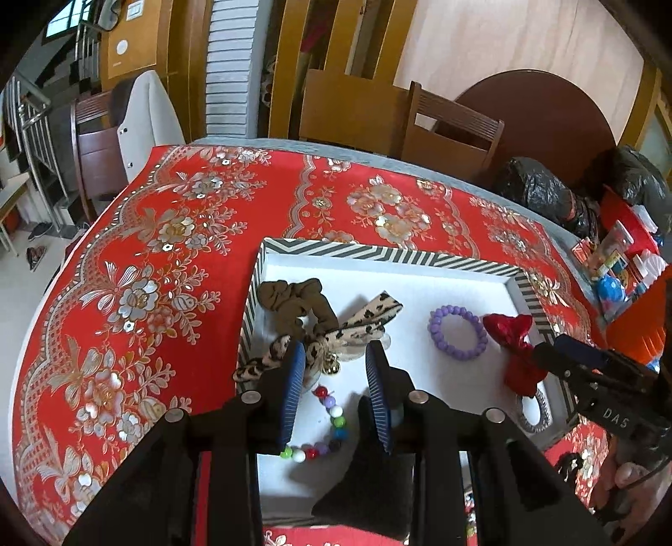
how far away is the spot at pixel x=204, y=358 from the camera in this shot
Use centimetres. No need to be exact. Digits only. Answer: 18
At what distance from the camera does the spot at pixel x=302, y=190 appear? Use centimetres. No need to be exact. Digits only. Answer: 36
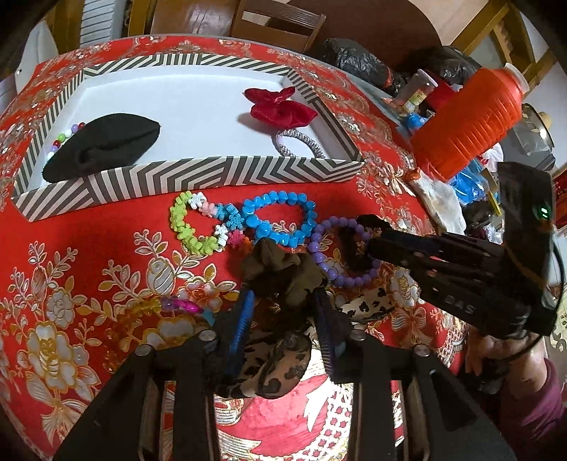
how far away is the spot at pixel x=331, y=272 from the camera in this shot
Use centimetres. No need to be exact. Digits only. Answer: 17
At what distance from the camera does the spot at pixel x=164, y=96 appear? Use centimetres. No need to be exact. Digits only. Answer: 19
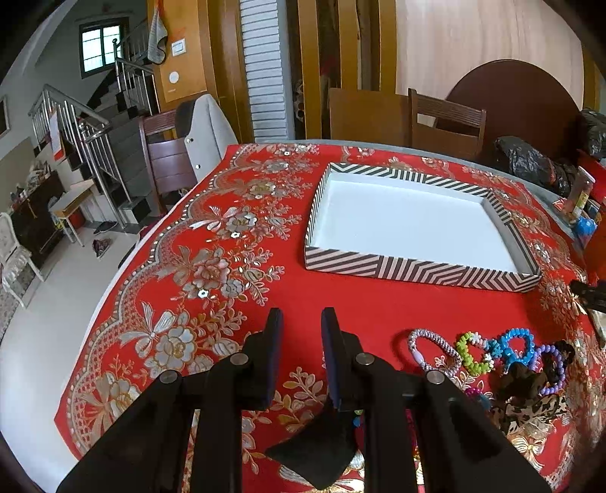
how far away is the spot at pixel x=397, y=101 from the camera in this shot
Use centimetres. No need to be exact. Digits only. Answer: 78
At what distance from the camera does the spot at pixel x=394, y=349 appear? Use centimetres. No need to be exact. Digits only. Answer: 19
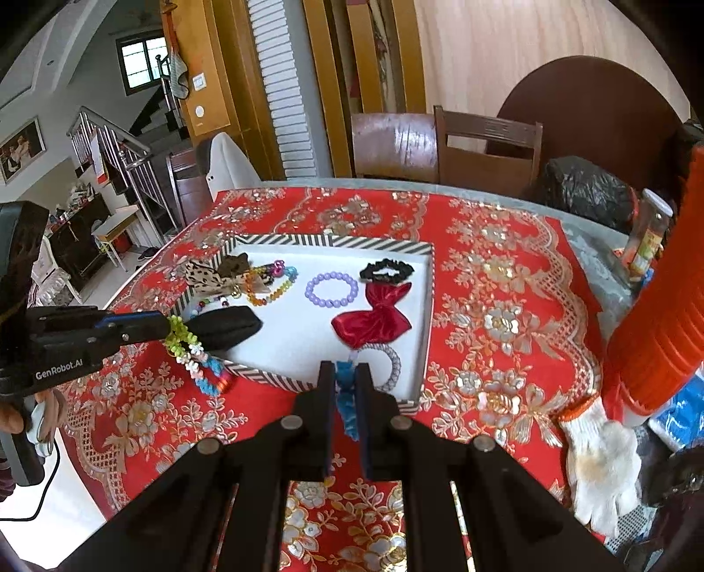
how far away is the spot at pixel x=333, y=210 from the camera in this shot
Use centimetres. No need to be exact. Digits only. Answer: 53
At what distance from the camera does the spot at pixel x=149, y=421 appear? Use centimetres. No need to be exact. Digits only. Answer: 24
